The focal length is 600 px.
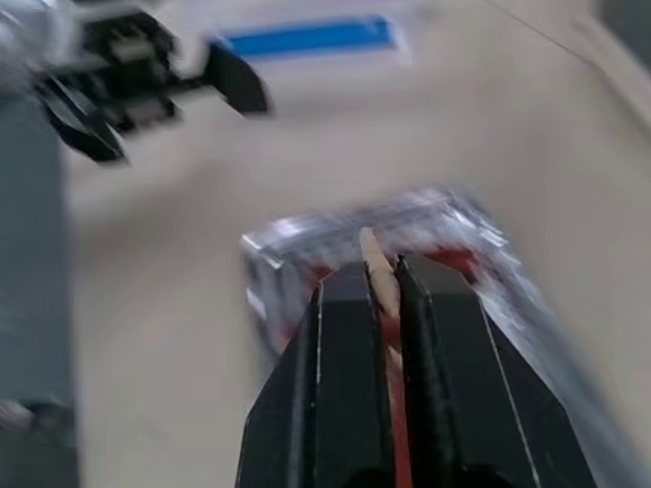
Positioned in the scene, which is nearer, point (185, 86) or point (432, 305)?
point (432, 305)

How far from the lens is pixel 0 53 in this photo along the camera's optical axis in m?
0.37

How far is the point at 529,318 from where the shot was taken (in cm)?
29.2

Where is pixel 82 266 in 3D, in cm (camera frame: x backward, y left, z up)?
(-39.2, 15.7, -1.5)

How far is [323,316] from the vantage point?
7.3cm

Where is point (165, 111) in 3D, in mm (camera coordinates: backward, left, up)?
(-386, 103, 86)

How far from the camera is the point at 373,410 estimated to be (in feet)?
0.20

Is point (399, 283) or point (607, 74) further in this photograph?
point (607, 74)

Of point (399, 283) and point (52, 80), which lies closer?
point (399, 283)

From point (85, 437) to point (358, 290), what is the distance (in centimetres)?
27.1

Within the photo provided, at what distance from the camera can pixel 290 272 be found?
13.79 inches

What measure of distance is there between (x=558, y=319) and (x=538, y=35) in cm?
32.4

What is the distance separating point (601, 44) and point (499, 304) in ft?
0.74

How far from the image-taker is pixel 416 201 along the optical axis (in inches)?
14.64

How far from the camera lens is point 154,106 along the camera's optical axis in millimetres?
378

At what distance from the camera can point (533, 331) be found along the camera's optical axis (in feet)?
0.94

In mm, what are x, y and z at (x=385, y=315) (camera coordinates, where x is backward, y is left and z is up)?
(-87, -9, -10)

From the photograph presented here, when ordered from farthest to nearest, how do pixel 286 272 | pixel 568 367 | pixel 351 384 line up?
pixel 286 272 > pixel 568 367 > pixel 351 384

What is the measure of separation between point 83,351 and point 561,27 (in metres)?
0.46

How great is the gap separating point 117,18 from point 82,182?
0.499ft

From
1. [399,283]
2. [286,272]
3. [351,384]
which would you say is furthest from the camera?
[286,272]

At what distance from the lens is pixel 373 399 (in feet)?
0.21

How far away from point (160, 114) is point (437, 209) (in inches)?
7.37
